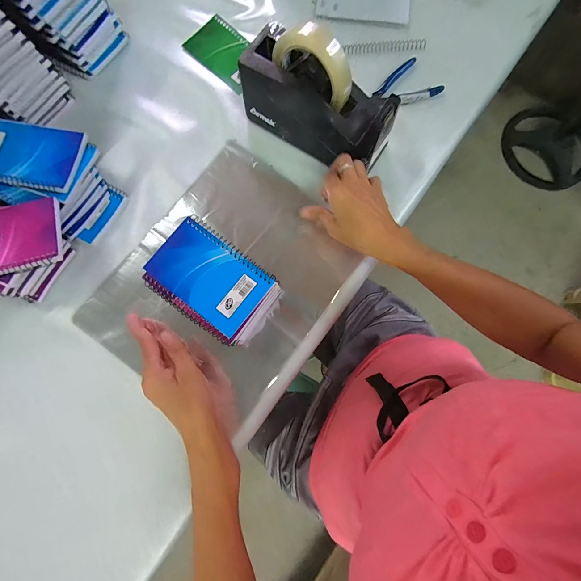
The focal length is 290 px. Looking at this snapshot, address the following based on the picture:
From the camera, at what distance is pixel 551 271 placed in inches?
50.62

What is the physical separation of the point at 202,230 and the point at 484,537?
348 millimetres

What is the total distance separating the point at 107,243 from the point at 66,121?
0.660 feet

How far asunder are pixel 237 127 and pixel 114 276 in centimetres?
27.8

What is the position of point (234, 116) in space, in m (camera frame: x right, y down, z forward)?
(-0.084, -0.262, 0.432)

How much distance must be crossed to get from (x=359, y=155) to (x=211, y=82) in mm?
270

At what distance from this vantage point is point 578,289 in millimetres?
1211

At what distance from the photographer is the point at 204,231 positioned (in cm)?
33.6

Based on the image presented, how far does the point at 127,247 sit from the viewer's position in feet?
1.30

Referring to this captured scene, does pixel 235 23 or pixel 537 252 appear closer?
pixel 235 23

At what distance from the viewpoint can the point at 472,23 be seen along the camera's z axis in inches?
18.02

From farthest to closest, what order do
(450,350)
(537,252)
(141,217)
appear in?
(537,252), (450,350), (141,217)

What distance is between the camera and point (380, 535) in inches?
9.28

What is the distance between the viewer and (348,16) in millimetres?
477

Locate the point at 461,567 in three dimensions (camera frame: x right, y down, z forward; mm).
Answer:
(101, 163, 168)

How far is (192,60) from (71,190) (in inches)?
11.19

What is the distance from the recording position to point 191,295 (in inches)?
12.63

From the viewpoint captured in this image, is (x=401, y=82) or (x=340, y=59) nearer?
(x=340, y=59)

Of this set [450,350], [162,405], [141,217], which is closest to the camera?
[162,405]

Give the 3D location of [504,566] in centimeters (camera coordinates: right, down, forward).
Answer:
(11.2, 14.5, 15.0)

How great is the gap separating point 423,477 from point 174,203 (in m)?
0.42

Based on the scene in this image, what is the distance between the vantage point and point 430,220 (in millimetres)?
1374
